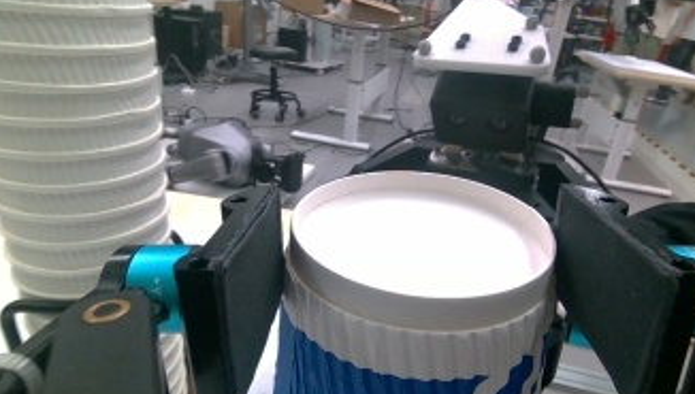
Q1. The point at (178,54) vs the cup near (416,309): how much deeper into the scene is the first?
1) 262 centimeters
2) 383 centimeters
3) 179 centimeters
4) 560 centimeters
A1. 2)

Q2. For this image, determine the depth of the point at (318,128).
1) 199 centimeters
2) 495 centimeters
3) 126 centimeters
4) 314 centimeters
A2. 4)

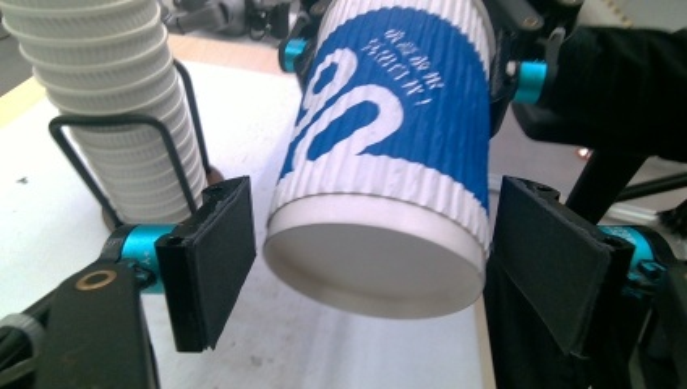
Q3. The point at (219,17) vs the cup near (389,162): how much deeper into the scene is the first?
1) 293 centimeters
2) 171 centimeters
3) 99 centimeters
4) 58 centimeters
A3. 2)

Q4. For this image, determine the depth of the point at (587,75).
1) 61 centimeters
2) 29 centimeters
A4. 2)

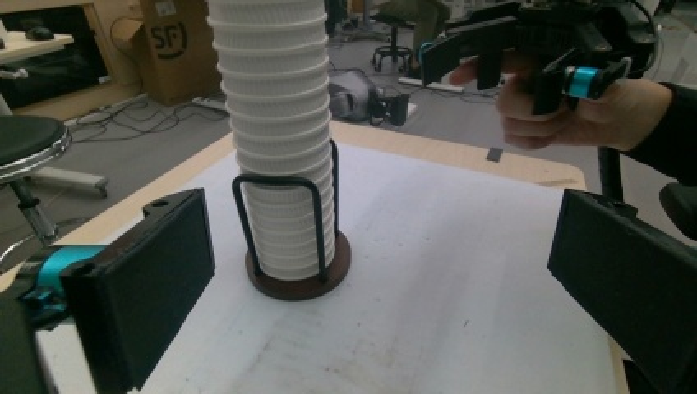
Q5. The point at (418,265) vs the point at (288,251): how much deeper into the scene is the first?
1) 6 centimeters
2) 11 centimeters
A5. 1)

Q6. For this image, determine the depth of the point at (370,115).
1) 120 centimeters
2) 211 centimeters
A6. 2)

